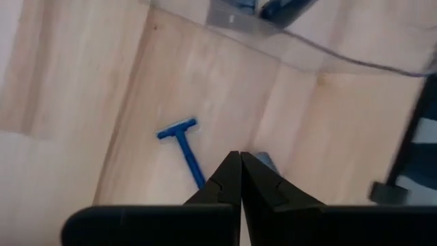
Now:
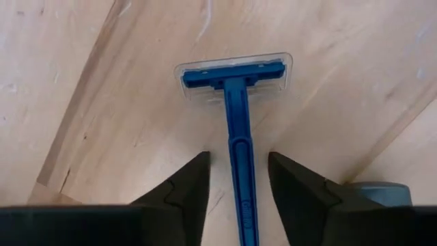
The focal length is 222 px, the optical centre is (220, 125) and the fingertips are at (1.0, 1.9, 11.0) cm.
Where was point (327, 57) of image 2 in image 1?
[213, 110]
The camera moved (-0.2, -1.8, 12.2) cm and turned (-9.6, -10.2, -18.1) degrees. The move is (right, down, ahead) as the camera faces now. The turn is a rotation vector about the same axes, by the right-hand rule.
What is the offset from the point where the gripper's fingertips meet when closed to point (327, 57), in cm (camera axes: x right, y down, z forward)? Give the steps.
Match in image 1: (213, 110)
Lens distortion: small
With the camera's turn undone = (213, 110) rotated by (9.6, 10.2, 18.1) degrees = (264, 77)
Parallax in x = 264 − 327 = -63 px
Pixels from centre = 264 − 220 = 44 px
Depth = (focal length × move right − pixels from centre × move ahead) / parallax = (222 × (-0.2) − 44 × 12.2) / (-63) = (-44.4 − 536.8) / (-63) = -581.2 / (-63) = 9.2 cm
Right of the camera = (x − centre x) × depth / focal length = (327 − 220) × 9.2 / 222 = 4.4 cm
Down from the camera = (y − centre y) × depth / focal length = (57 − 125) × 9.2 / 222 = -2.8 cm
Offset = (right, down, depth) − fingertips = (4.4, -2.8, 9.2) − (1.0, 1.9, 11.0) = (3.4, -4.7, -1.8) cm
If I closed now, would that point be between the fingertips? no
